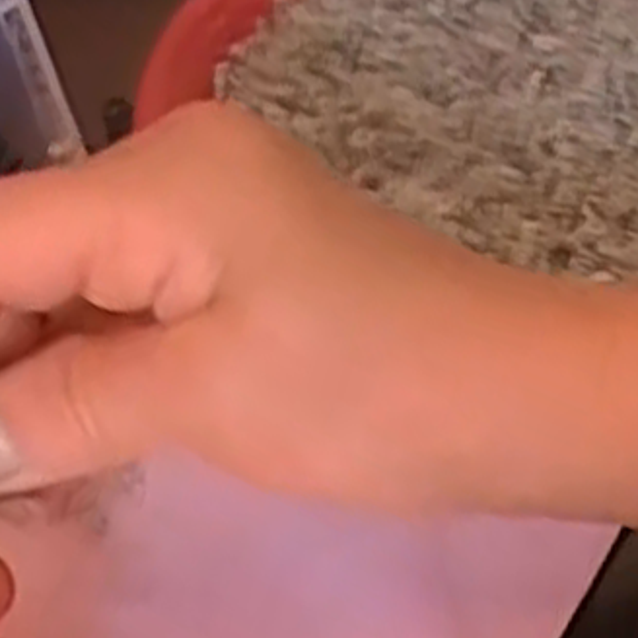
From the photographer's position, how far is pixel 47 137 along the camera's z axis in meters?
0.428

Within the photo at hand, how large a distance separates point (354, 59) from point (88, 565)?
19.5cm

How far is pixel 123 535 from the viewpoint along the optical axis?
356 mm

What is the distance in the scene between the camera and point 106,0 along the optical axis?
0.574 m

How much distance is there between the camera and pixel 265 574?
1.139 ft

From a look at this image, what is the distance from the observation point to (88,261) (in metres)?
0.258

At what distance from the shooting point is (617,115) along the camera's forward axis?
1.413 ft

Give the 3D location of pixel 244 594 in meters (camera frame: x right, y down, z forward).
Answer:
(-0.017, 0.063, 0.345)

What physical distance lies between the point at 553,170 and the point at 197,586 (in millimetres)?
158

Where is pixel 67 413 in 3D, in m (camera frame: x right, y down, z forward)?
(-0.044, 0.016, 0.266)

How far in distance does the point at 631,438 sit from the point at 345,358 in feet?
0.189

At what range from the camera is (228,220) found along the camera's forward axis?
0.249 m

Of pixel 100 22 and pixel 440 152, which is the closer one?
pixel 440 152

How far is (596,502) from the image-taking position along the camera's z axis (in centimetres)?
28.0

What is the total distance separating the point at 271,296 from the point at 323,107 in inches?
8.32

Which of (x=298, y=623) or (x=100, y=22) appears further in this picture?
(x=100, y=22)

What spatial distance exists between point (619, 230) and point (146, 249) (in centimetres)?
18.7

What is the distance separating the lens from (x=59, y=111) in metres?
0.423

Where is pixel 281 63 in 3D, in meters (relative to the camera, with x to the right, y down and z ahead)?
(-0.012, -0.081, 0.468)

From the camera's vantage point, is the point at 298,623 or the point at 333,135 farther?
the point at 333,135

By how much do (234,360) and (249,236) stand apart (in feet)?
0.069

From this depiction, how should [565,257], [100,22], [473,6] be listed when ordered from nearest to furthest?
[565,257]
[473,6]
[100,22]

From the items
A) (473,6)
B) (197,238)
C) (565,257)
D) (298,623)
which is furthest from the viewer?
(473,6)
